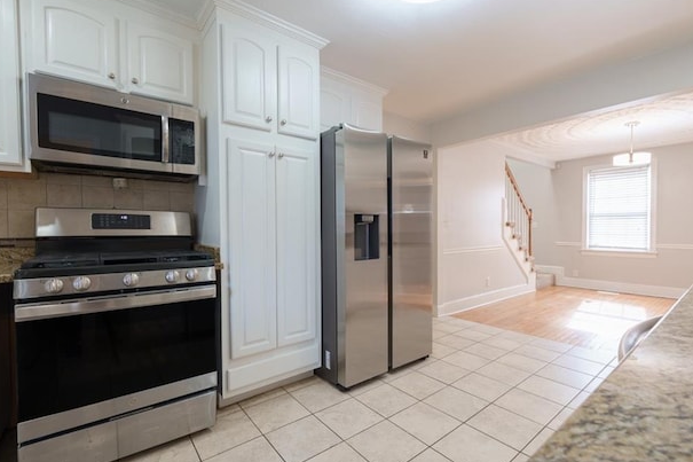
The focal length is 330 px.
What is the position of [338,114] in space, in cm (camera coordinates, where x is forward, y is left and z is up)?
(300, 7, 105)

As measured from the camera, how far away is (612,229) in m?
5.98

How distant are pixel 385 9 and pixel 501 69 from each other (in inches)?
52.9

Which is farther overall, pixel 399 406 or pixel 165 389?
pixel 399 406

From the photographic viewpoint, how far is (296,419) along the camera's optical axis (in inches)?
79.0

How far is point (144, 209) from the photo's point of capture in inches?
89.3

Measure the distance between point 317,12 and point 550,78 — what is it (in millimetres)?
2253

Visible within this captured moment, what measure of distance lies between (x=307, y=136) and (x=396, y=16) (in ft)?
3.18

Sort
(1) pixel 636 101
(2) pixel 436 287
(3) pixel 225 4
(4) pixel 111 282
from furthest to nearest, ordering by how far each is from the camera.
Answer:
(2) pixel 436 287 → (1) pixel 636 101 → (3) pixel 225 4 → (4) pixel 111 282

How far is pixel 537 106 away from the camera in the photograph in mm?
3298

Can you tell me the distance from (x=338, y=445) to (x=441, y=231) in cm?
303

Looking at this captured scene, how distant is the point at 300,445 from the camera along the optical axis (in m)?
1.77

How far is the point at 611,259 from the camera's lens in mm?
5917

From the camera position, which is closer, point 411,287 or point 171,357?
point 171,357

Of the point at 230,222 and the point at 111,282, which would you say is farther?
the point at 230,222

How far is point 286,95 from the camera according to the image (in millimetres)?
2320

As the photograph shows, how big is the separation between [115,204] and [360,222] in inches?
64.3

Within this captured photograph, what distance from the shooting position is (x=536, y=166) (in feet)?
22.0

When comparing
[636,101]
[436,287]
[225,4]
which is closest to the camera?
[225,4]

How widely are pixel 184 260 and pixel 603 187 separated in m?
7.13

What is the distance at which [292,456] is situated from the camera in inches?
66.0

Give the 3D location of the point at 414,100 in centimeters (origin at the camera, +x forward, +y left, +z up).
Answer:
(358, -73, 140)

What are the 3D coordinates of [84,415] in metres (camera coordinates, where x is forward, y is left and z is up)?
(1.56, 1.23, -0.87)
